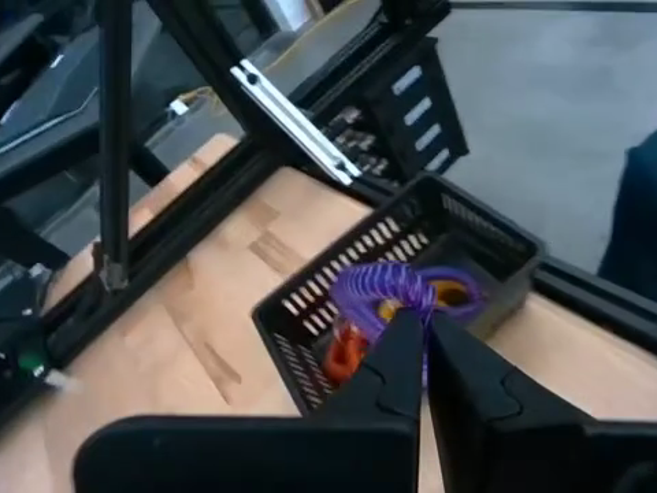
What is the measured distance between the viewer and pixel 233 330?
1.217 ft

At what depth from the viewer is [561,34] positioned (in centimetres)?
167.3

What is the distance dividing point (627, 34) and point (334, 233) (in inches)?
67.95

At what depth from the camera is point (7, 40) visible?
3.770ft

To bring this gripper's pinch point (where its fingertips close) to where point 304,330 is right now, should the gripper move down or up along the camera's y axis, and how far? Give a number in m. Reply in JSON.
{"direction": "down", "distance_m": 0.038}

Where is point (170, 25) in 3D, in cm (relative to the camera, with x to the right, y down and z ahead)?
(-13.2, -18.6, 38.8)

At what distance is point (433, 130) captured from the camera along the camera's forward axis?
569 mm

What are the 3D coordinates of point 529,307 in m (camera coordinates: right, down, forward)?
(0.124, 0.038, 0.261)

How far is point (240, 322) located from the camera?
373 mm

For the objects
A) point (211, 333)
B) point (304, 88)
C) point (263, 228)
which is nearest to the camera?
point (211, 333)

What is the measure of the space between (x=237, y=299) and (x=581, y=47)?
1752 mm

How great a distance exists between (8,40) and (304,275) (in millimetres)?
1239

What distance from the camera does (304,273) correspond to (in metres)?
0.296

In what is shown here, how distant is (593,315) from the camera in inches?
9.46

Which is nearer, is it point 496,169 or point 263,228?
point 263,228

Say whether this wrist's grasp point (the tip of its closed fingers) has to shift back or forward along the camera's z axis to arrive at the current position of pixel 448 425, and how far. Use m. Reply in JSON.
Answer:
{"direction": "back", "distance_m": 0.030}

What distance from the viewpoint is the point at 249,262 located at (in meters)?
0.417

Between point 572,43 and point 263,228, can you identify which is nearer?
point 263,228

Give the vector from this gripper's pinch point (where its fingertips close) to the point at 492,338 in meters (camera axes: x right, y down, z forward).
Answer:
(0.078, 0.036, 0.152)

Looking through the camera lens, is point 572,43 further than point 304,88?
Yes

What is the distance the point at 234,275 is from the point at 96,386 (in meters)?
0.152

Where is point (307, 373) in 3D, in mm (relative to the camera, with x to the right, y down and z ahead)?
(-12, 75, 265)

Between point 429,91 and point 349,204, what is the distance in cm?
24.0

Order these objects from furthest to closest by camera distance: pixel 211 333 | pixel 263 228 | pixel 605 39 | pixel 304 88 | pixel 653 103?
pixel 605 39, pixel 653 103, pixel 304 88, pixel 263 228, pixel 211 333

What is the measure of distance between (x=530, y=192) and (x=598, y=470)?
137.6cm

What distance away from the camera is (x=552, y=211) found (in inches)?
46.78

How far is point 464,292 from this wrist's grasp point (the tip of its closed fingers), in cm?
17.4
